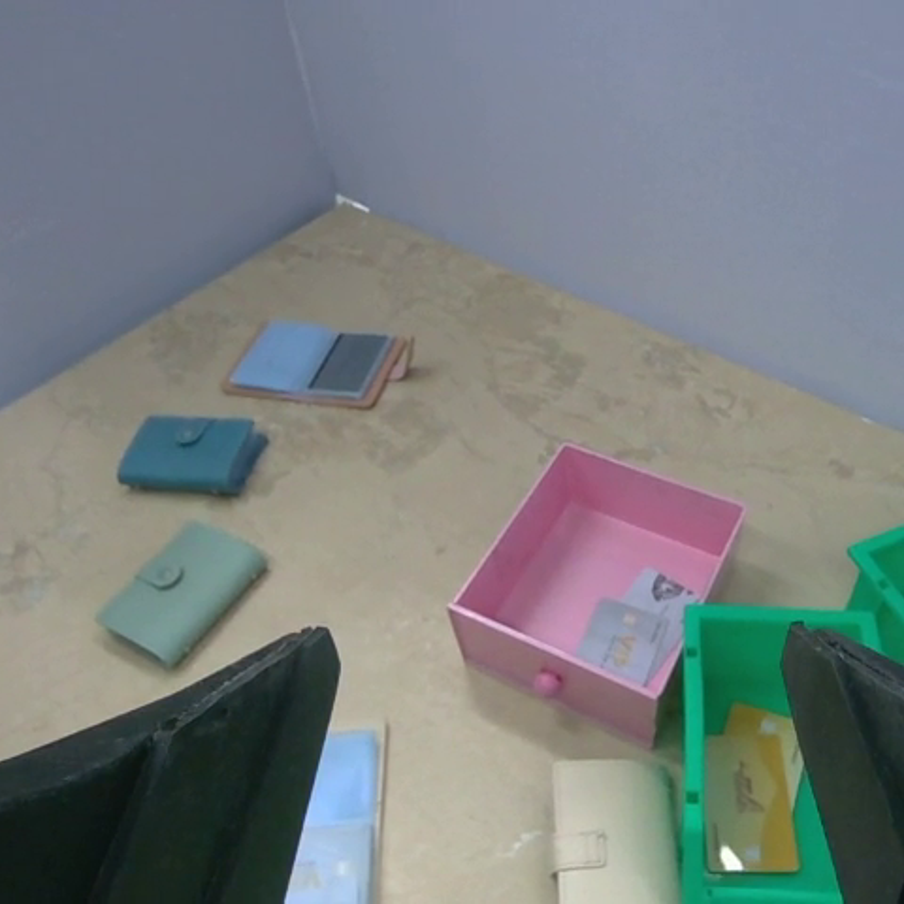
Left or right of the gripper: the gold card seen at (x=748, y=808)? -> Right
Left or right of the gripper: the beige bifold card holder seen at (x=614, y=857)? -> Right
how far forward along the approach axis is the beige bifold card holder seen at (x=614, y=857) relative to the finger tips
Use cm. -> 11.1 centimeters
